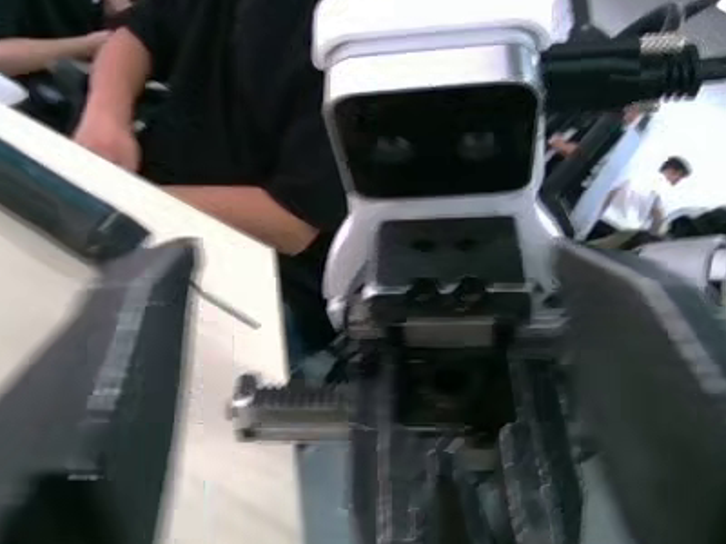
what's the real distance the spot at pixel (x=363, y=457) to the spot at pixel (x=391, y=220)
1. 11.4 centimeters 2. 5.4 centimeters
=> 2.
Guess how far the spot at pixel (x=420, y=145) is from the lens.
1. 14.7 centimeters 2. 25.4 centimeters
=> 1.
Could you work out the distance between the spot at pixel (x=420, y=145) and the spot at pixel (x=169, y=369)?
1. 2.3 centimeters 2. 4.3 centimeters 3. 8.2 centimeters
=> 3.
